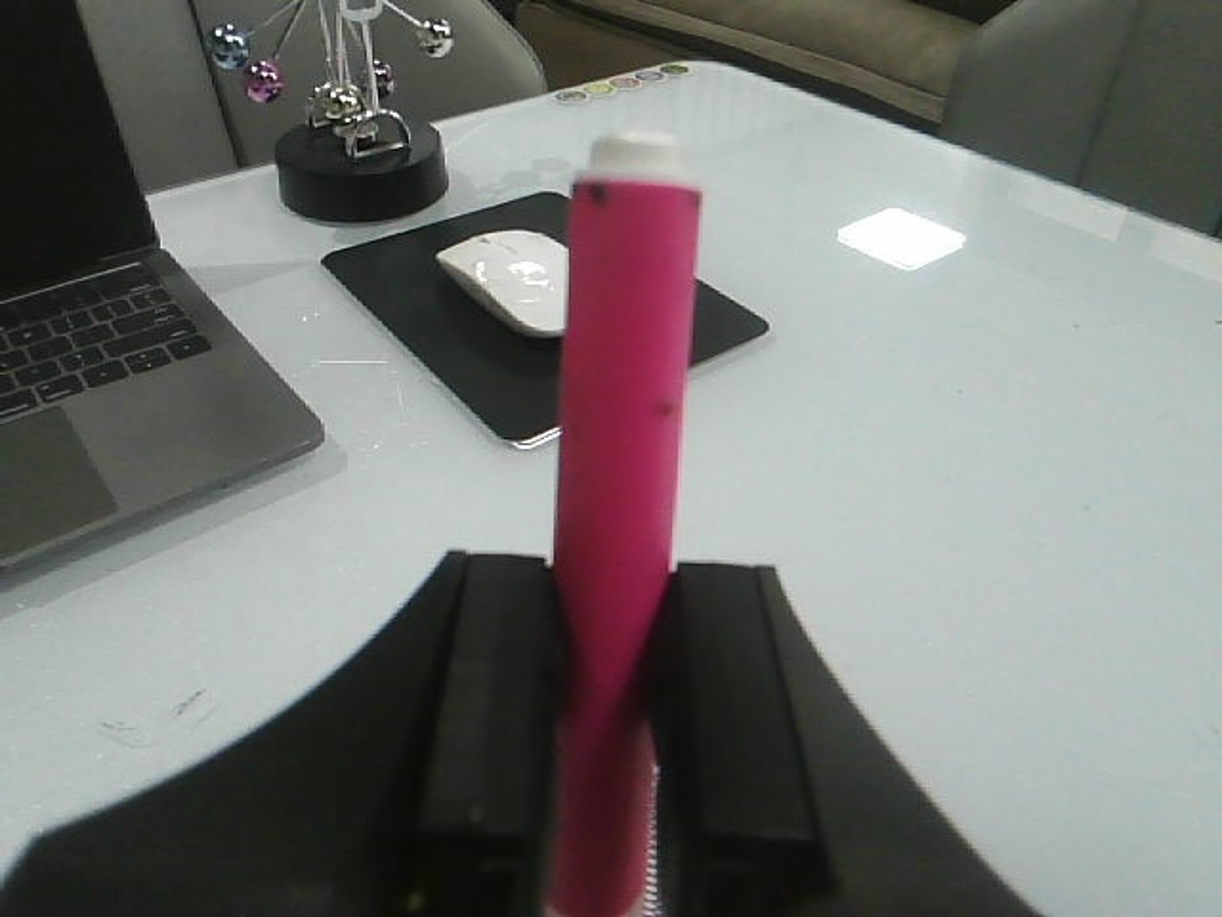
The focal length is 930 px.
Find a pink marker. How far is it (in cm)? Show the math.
Location: (634, 214)
Opposite edges: (557, 522), (671, 528)
Apparent size = sqrt((671 - 557)^2 + (528 - 522)^2) = 114 px
True size: about 1.3 cm
Depth = focal length * true size / apparent size = 930 * 1.3 / 114 = 10.6 cm
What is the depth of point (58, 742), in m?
0.292
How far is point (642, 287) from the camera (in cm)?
9.9
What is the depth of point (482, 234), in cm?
56.3
